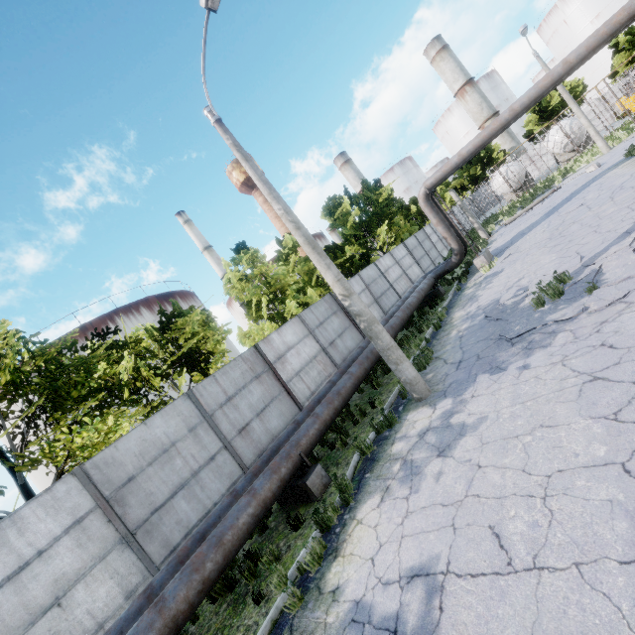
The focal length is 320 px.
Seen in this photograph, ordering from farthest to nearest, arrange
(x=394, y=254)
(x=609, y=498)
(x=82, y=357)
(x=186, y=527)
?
(x=394, y=254), (x=82, y=357), (x=186, y=527), (x=609, y=498)

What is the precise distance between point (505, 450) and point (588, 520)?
4.92 ft

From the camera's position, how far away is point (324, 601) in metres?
4.41

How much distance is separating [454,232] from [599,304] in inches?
471

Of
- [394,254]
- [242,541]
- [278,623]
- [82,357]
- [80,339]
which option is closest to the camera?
[278,623]

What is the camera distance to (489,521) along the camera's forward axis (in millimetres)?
3836

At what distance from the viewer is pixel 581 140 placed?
32031 millimetres

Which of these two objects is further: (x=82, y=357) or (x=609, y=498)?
(x=82, y=357)

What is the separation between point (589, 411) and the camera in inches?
168

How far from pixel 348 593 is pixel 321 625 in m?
0.48

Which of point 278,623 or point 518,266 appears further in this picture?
point 518,266

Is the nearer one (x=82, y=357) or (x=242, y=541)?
(x=242, y=541)

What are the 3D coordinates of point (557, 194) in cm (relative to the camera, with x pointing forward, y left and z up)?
(2103, -1587, 812)

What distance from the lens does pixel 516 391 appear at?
5688 mm

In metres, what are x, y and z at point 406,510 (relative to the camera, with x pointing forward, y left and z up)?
(4.91, -1.37, -2.98)

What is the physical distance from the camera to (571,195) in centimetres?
1772

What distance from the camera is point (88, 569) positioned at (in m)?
6.37

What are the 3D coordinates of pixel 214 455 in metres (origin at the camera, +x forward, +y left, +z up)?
(8.77, 2.84, -3.82)

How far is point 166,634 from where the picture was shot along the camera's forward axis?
14.6 feet

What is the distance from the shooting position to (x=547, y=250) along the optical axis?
38.7 ft

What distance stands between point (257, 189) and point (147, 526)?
75.8 metres

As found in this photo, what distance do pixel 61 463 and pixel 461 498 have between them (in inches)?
412

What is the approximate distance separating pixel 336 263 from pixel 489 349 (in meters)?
15.4
